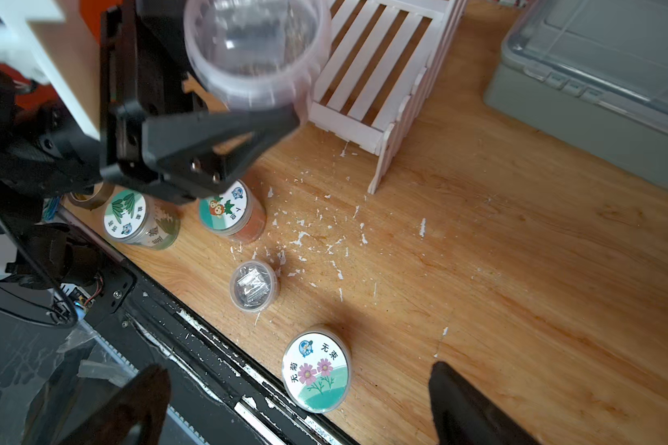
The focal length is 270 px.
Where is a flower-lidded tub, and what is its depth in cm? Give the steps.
Pixel: (316, 359)
Opposite edges: (292, 399), (342, 341)
Apparent size = √((342 - 292)² + (399 - 341)²) = 77 px
Real size ≈ 8.5 cm
Distance from the camera = focal length × real size / apparent size = 270 × 8.5 / 77 = 29.8 cm
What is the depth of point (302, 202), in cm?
47.0
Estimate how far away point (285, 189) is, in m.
0.483
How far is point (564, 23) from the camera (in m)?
0.326
